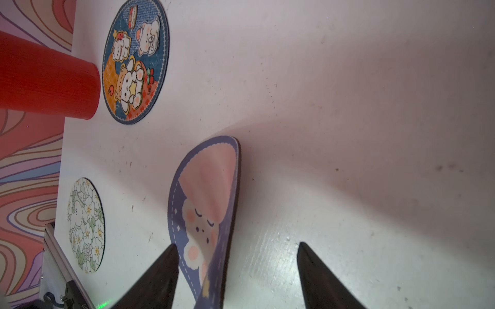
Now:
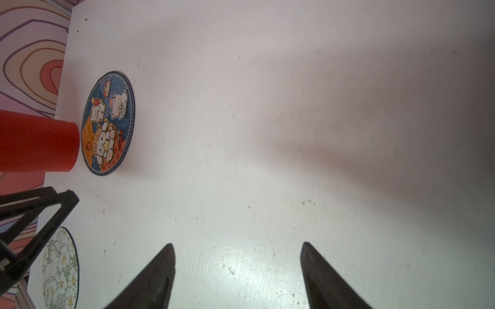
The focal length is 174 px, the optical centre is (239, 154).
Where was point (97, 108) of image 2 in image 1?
[121, 43]
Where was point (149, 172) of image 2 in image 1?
[187, 121]
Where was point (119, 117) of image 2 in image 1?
[149, 52]
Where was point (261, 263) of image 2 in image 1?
[348, 242]
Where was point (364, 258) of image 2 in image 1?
out of view
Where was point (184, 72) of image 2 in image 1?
out of view
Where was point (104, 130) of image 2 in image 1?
[129, 70]
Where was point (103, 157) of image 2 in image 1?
[129, 102]
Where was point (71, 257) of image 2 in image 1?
[96, 209]
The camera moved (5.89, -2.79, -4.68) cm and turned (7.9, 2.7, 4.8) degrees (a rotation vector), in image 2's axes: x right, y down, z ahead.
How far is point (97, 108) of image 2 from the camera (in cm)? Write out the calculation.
Match in image 1: (121, 43)
Lens distortion: small, but non-square pixels can throw off triangulation
Depth ≈ 34.6 cm
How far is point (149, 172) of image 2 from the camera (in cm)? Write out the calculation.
Match in image 1: (187, 121)
Lens distortion: small
With the camera's turn undone = (187, 121) rotated by (-7.9, -2.7, -4.8) degrees = (177, 150)
Shift in x = 177 - 149 = 28 px
Pixels from centre = 177 - 239 = -62 px
Depth = (focal length * move right - pixels from centre * move ahead) / shift = (174 * 5.89 - (-62) * (-4.68)) / 28 = (1024.86 - 290.16) / 28 = 734.7 / 28 = 26.2 cm
